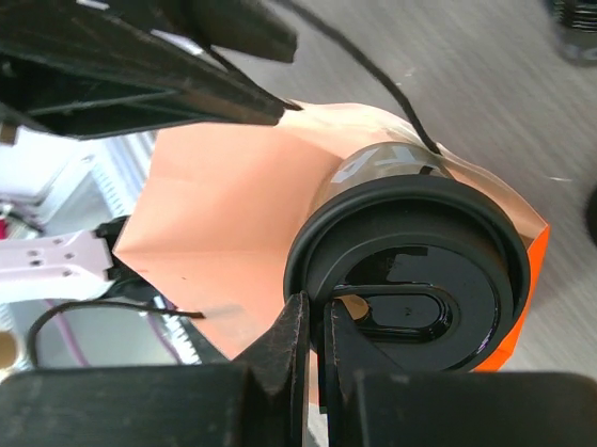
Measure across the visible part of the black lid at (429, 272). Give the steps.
Actual size ≈ 7.6 cm
Edge pixels: (323, 207), (513, 324)
Size in the image = √((513 − 323)² + (324 − 207)²) = 223 px
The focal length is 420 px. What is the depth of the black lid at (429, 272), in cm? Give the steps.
Depth = focal length × actual size / size in the image = 420 × 7.6 / 223 = 14.3 cm
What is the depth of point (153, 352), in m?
0.613
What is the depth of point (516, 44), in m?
0.400
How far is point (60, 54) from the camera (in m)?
0.103
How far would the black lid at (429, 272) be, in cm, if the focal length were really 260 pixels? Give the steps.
Depth = focal length × actual size / size in the image = 260 × 7.6 / 223 = 8.9 cm
